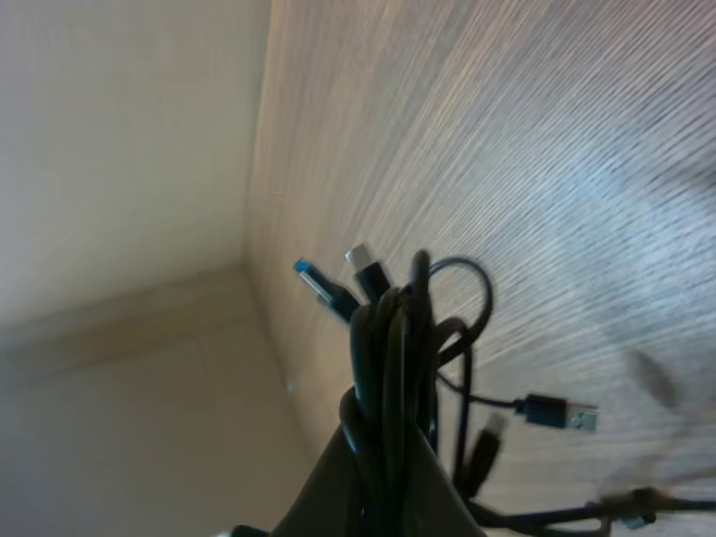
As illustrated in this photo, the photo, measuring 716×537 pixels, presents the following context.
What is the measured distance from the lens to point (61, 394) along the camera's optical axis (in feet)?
2.851

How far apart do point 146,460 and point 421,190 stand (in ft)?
2.548

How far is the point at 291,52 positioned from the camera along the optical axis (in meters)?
0.455

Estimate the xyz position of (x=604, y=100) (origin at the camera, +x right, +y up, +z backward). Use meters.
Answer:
(0.096, 0.065, -0.181)

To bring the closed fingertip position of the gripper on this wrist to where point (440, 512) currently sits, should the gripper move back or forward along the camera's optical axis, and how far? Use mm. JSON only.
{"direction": "back", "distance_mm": 35}

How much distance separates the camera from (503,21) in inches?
8.47

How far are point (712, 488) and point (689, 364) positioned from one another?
0.173ft

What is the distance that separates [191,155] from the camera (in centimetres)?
64.8

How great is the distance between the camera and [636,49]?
16.5 centimetres

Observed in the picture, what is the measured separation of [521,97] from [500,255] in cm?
8.5

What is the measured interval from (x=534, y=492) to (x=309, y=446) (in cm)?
67.9

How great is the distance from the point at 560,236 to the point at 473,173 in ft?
0.213

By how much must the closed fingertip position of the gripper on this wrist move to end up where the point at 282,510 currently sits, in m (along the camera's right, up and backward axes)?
(-0.138, -0.399, -0.775)

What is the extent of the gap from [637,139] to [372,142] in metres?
0.215

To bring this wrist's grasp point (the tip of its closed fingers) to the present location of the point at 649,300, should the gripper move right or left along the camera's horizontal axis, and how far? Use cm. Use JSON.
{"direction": "right", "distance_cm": 11.3}

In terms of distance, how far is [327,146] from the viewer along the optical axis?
1.447ft

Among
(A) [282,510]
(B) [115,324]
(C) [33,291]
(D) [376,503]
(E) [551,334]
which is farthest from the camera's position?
(B) [115,324]

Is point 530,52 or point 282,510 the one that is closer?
point 530,52

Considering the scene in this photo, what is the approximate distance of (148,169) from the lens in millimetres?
637

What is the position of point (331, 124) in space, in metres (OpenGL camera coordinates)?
(-0.022, 0.124, -0.417)

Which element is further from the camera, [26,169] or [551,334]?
[26,169]

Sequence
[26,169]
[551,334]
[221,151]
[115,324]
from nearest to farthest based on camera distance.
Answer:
[551,334], [26,169], [221,151], [115,324]

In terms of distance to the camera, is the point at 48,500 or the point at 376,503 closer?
the point at 376,503

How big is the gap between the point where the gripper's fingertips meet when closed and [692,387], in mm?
152

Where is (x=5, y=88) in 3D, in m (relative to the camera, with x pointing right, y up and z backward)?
(-0.320, 0.163, -0.452)

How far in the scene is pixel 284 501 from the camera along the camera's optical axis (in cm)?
87.5

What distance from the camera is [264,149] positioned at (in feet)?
2.056
